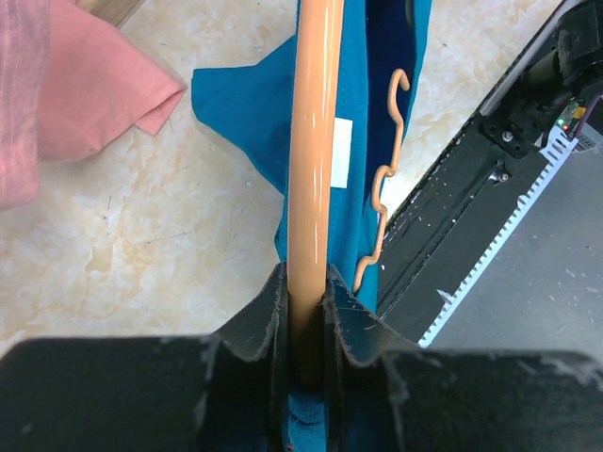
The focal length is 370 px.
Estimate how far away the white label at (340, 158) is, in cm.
12.9
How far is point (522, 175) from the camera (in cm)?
47.9
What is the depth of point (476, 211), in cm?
47.3
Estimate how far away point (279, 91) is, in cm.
45.7
